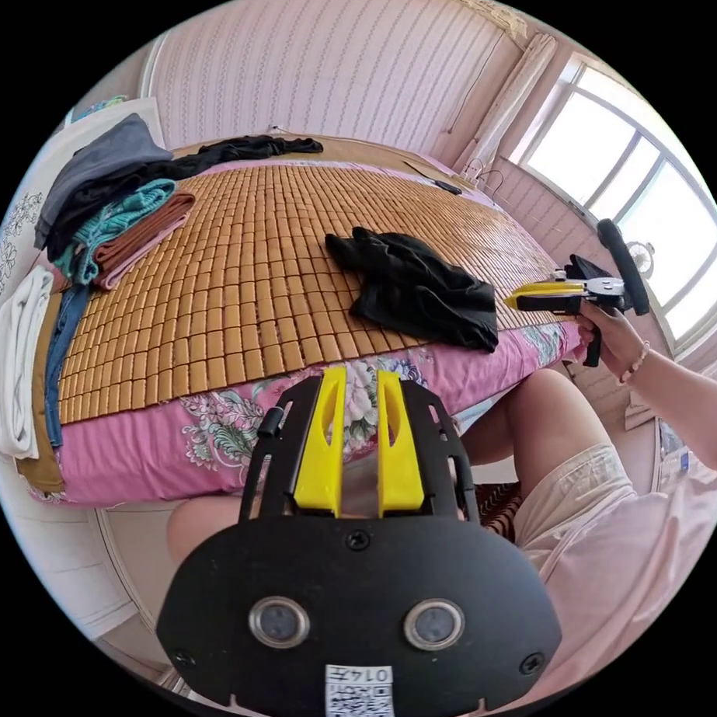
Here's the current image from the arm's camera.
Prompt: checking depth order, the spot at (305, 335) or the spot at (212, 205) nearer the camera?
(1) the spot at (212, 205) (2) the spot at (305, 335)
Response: (2)

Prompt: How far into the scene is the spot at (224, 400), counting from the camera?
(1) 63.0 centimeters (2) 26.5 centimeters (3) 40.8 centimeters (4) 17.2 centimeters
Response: (2)

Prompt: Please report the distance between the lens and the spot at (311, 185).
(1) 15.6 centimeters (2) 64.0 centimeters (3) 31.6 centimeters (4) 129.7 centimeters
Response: (2)

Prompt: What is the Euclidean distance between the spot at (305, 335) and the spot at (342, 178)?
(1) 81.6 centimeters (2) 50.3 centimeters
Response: (1)

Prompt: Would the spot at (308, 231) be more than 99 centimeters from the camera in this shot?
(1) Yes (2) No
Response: (2)

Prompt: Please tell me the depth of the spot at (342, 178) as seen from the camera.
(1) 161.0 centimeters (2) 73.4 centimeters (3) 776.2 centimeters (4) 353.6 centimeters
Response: (2)

